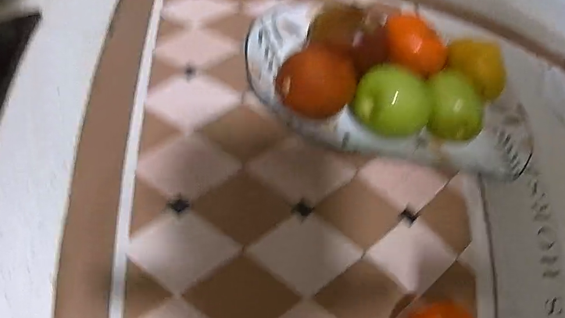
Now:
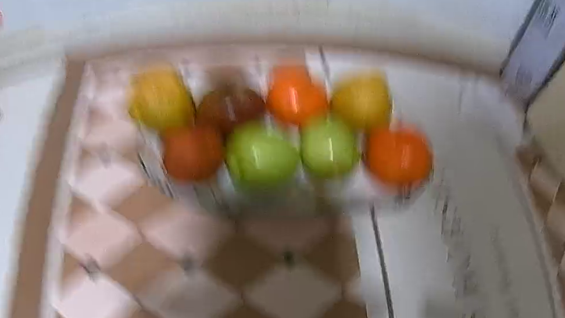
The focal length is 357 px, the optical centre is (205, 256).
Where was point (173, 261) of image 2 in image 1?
[282, 203]
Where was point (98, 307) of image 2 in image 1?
[185, 253]
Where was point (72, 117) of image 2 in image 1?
[147, 31]
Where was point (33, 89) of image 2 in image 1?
[90, 1]
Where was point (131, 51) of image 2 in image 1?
out of view
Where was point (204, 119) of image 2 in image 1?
[328, 46]
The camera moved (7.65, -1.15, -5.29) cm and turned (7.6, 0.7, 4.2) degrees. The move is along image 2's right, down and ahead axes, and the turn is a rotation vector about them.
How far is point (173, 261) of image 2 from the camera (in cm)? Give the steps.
Same point in image 1: (282, 203)
Lens distortion: small
Without the rotation = (282, 203) rotated by (-7.6, -0.7, -4.2) degrees = (274, 246)
Disparity in x = 274 - 173 = 101 px
Pixels from centre = 274 - 205 = 69 px
Depth = (focal length * move right - pixels from centre * move ahead) / disparity = (357 * 7.65 - 69 * (-5.29)) / 101 = (2731.05 - (-365.01)) / 101 = 3096.06 / 101 = 30.7 cm
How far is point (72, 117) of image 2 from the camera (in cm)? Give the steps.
Same point in image 1: (147, 31)
Lens distortion: too large to triangulate
Depth: about 36.9 cm
